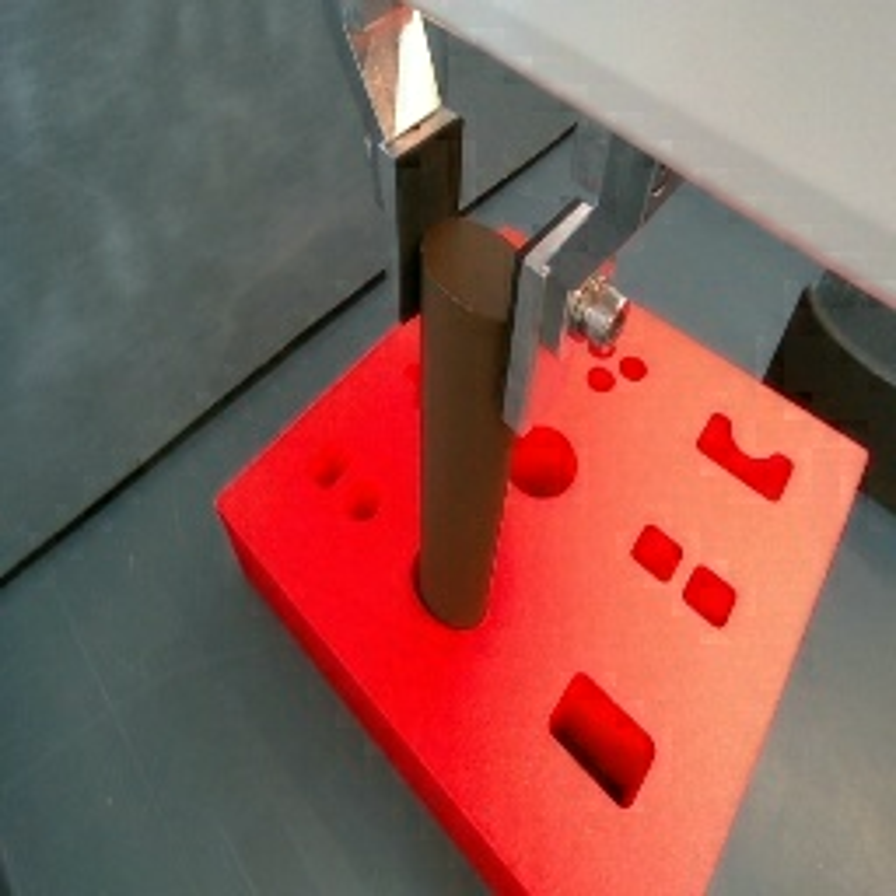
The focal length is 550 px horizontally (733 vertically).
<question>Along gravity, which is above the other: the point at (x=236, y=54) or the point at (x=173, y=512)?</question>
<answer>The point at (x=236, y=54).</answer>
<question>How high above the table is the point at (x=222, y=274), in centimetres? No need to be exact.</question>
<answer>5 centimeters.</answer>
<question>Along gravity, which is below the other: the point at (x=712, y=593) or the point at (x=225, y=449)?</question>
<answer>The point at (x=225, y=449).</answer>
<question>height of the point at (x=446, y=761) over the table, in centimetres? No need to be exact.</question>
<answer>5 centimeters.</answer>
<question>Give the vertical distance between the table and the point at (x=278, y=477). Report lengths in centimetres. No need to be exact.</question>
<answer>5 centimeters.</answer>
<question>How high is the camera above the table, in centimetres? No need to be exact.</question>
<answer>26 centimeters.</answer>
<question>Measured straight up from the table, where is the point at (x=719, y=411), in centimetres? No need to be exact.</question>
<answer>5 centimeters.</answer>
